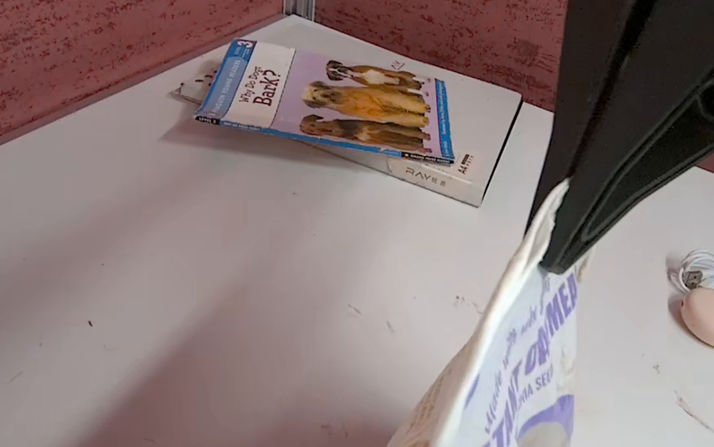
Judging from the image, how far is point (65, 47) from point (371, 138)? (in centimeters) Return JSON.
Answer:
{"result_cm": 29.3}
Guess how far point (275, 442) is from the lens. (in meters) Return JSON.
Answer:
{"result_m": 0.314}
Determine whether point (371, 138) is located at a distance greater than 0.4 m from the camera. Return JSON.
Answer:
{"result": true}
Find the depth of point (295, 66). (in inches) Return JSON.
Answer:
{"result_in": 22.6}
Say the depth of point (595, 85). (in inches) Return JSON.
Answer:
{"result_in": 5.5}
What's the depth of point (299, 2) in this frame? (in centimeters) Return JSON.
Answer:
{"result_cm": 80.5}
